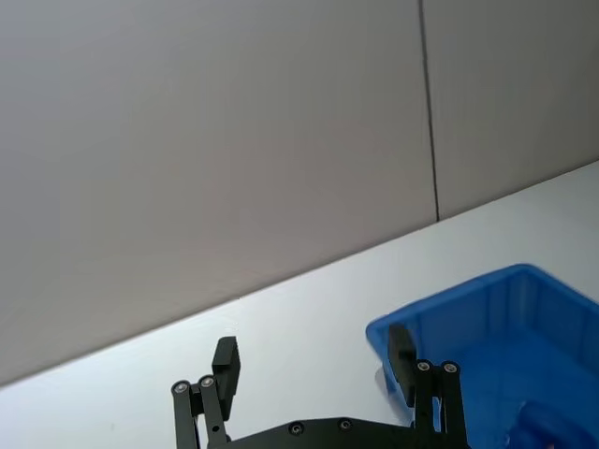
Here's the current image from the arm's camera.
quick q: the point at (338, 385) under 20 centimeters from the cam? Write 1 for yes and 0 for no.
0
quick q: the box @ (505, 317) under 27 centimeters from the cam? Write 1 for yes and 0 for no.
0
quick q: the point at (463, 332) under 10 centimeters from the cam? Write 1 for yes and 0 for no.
0
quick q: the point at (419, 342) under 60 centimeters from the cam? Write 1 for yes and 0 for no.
1
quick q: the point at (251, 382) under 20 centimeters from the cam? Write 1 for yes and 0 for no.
0
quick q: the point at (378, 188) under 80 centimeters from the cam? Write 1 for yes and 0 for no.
1
